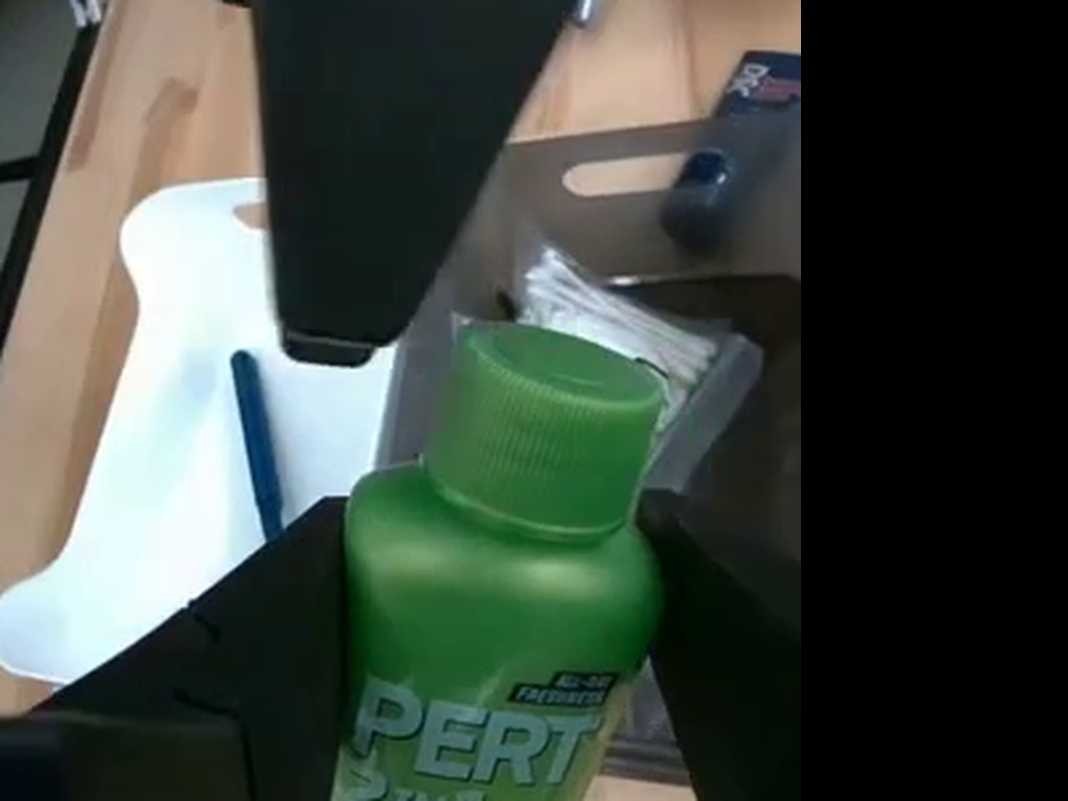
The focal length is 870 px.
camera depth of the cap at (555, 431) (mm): 84
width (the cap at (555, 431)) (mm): 22
